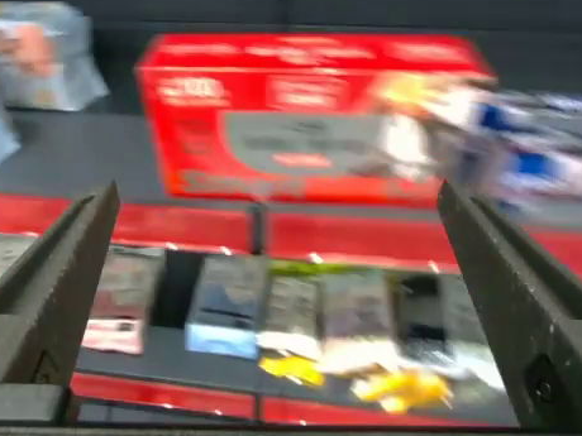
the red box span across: 13 cm
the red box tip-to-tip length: 23 cm
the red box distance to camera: 30 cm
